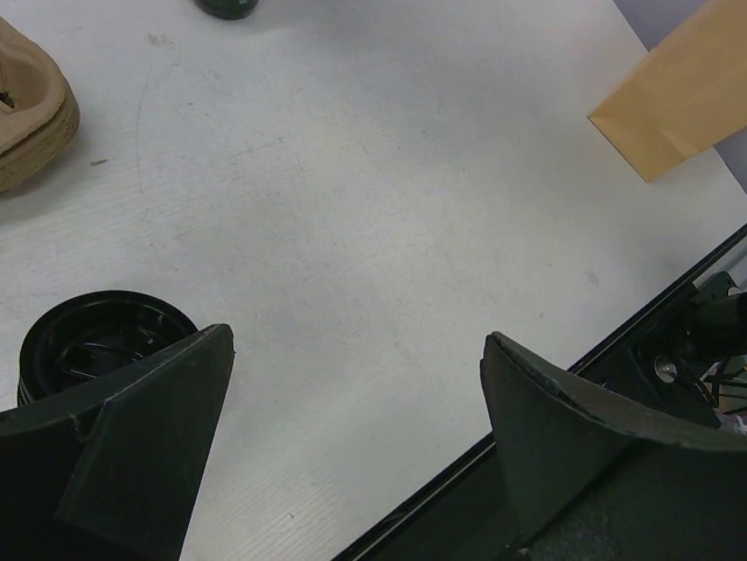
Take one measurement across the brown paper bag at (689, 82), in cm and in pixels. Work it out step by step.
True size: about 11.9 cm
Opposite edges: (657, 47), (733, 132)
Size in pixels = sqrt((733 - 657)^2 + (132 - 47)^2) = 114 px
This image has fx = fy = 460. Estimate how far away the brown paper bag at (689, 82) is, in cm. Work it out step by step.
Depth = focal length * true size / size in pixels = 460 * 11.9 / 114 = 48.0 cm
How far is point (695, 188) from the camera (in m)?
0.59
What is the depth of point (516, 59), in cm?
54.5
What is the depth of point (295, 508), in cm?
33.0
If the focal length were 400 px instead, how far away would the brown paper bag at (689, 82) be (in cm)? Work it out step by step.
Depth = focal length * true size / size in pixels = 400 * 11.9 / 114 = 41.8 cm
